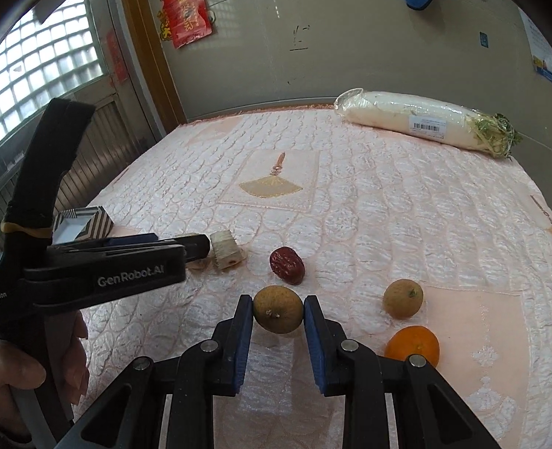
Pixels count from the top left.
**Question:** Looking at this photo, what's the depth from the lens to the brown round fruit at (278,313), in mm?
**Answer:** 105

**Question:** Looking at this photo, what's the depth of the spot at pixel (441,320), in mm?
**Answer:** 107

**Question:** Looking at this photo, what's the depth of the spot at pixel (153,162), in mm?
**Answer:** 421

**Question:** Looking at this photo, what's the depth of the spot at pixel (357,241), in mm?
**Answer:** 171

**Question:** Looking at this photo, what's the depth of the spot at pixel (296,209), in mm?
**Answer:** 214

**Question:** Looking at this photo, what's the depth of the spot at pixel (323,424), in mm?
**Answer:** 81

